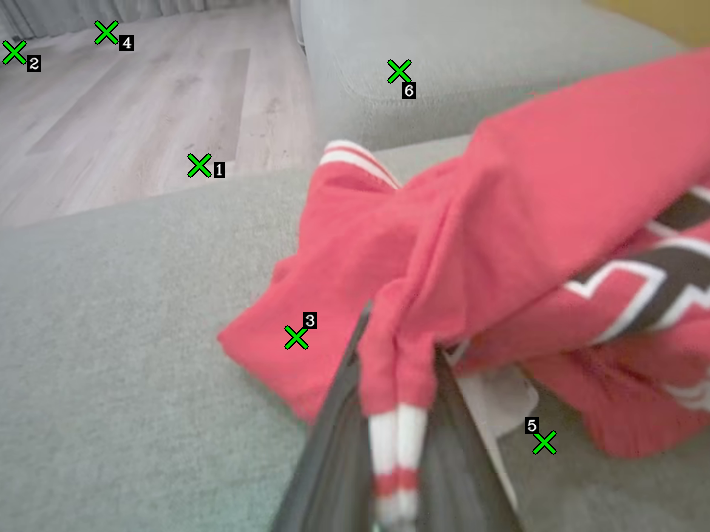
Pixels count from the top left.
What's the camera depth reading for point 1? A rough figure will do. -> Approximately 1084 millimeters.
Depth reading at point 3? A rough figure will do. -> 116 millimeters, roughly.
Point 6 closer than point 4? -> yep
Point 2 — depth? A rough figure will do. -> About 2321 millimeters from the camera.
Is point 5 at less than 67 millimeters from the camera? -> nope
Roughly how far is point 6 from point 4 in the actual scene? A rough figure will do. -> Somewhere around 3106 millimeters.
